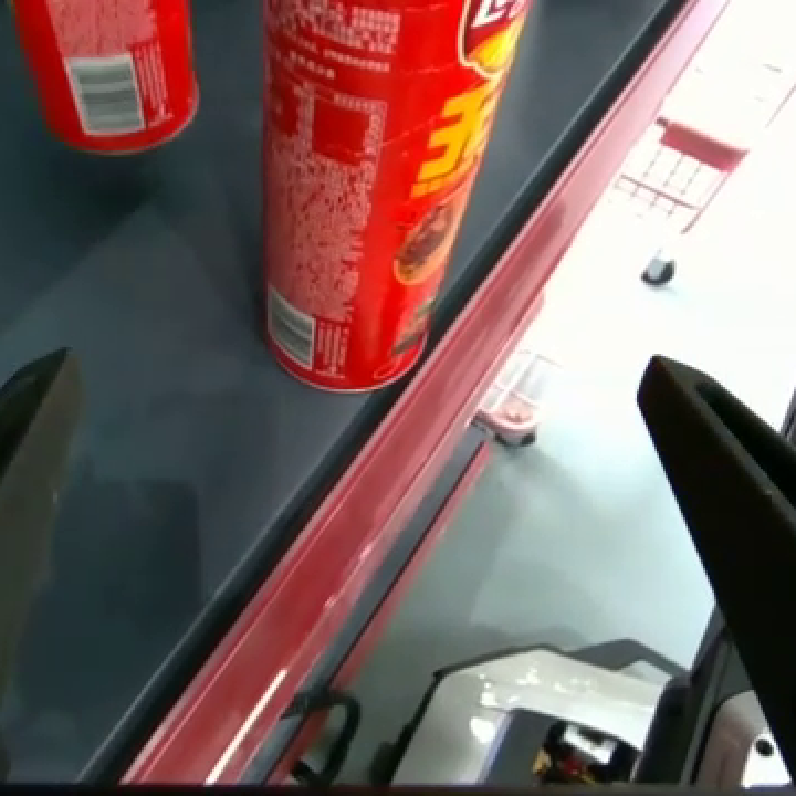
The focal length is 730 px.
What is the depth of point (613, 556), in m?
1.271
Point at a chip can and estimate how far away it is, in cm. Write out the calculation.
Position in the image: (107, 47)
Edge pixels: (34, 77), (195, 77)
Size in pixels = 195 − 34 = 161 px
Actual size ≈ 6.2 cm
Distance = focal length × actual size / size in pixels = 730 × 6.2 / 161 = 28.1 cm
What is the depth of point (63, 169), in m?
0.333
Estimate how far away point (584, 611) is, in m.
1.224
